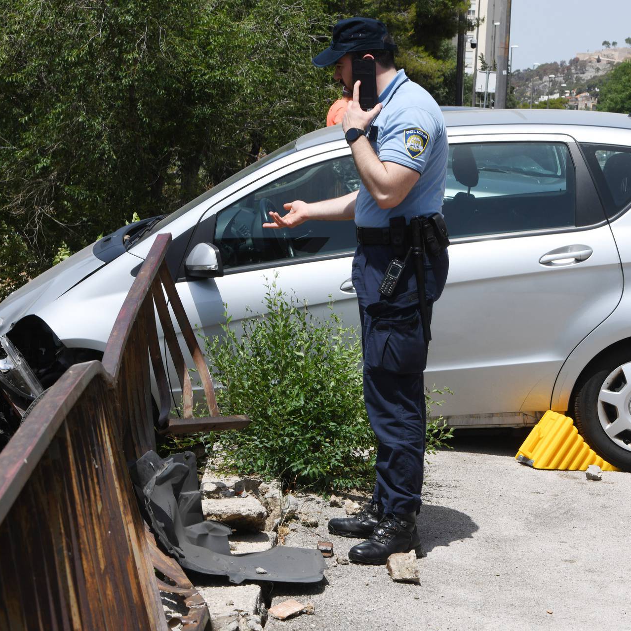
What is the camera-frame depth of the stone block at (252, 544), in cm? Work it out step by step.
Opposite edges: (229, 546), (277, 539)
True span across the line of sight ≈ 19.5 cm
Apparent span = √((277 − 229)² + (546 − 539)²) = 49 px
Focal length ≈ 910 px
Depth = focal length × true span / apparent span = 910 × 19.5 / 49 = 362.1 cm
